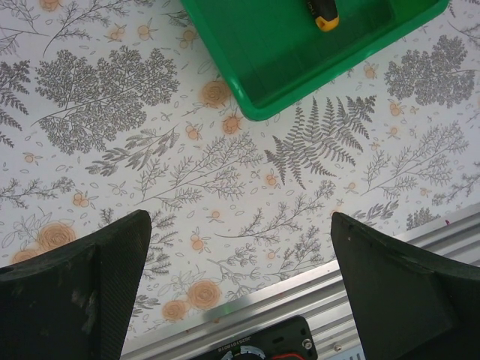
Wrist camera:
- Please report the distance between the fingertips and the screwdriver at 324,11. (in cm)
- 27.8 centimeters
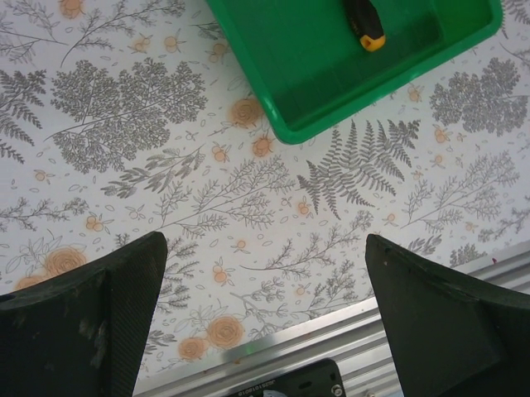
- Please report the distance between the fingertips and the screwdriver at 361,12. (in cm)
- 28.6 centimeters
